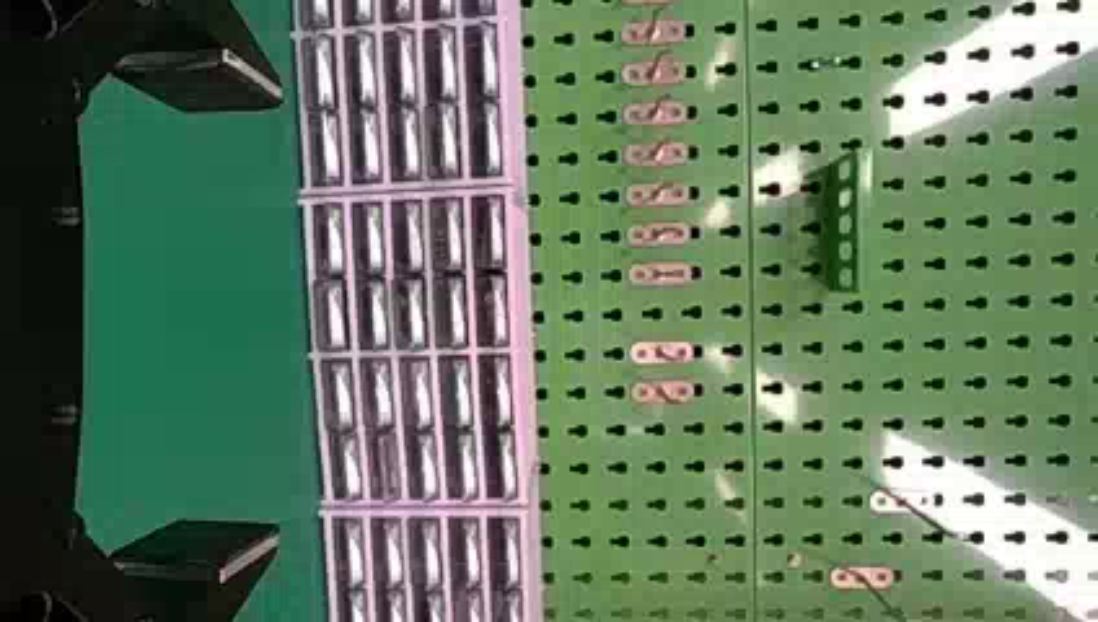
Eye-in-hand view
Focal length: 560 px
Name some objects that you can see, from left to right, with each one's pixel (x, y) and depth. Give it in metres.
1. shiny metal part: [319, 50], 0.561 m
2. shiny metal part: [324, 125], 0.567 m
3. shiny metal part: [330, 218], 0.572 m
4. shiny metal part: [332, 296], 0.575 m
5. shiny metal part: [337, 377], 0.584 m
6. shiny metal part: [371, 242], 0.571 m
7. shiny metal part: [374, 322], 0.577 m
8. shiny metal part: [379, 382], 0.583 m
9. shiny metal part: [428, 460], 0.584 m
10. shiny metal part: [467, 444], 0.581 m
11. shiny metal part: [495, 330], 0.570 m
12. shiny metal part: [508, 449], 0.575 m
13. green pegboard: [817, 307], 0.697 m

